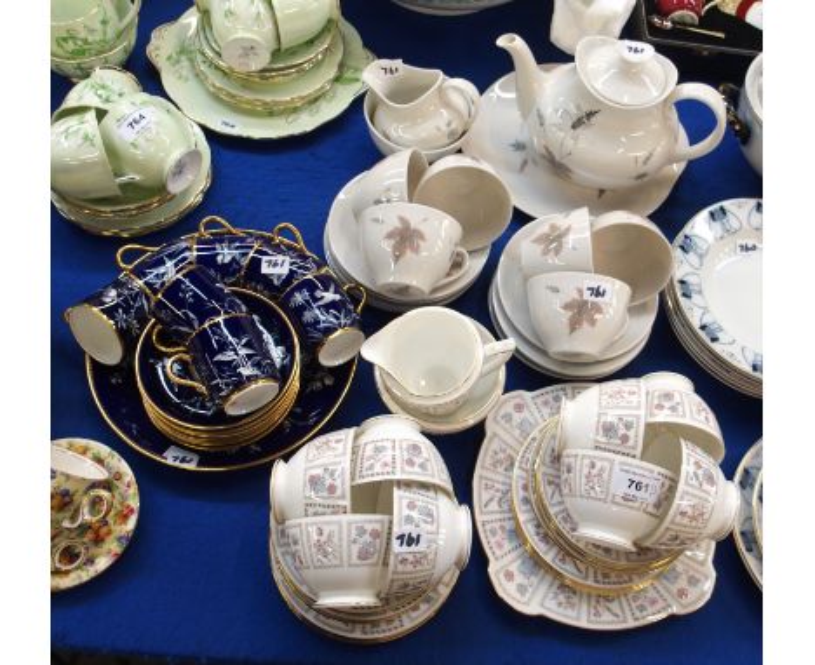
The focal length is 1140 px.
[INFO] estimated depth of the patterned side plate at 222,460: 96.5 centimetres
